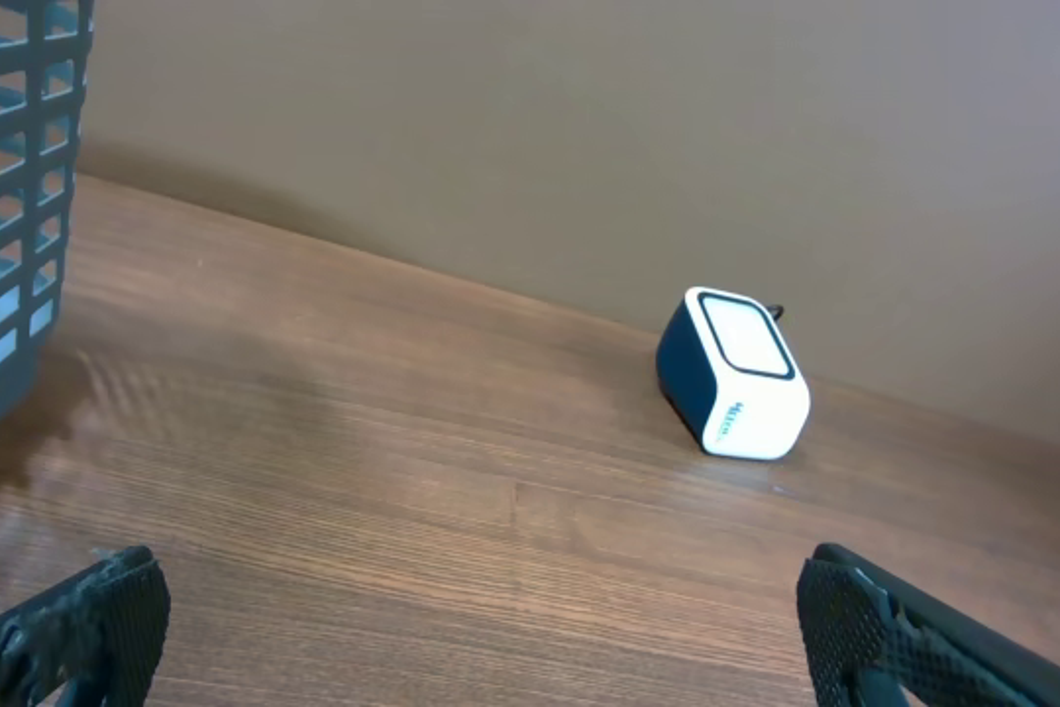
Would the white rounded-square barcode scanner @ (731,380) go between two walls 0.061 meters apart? nope
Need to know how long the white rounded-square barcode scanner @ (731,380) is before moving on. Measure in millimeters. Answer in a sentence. Lengthwise, the white rounded-square barcode scanner @ (731,380) comes in at around 144 millimeters.
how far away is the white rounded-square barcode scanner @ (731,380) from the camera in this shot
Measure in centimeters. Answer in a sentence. In camera coordinates, the white rounded-square barcode scanner @ (731,380) has a depth of 47 centimeters.
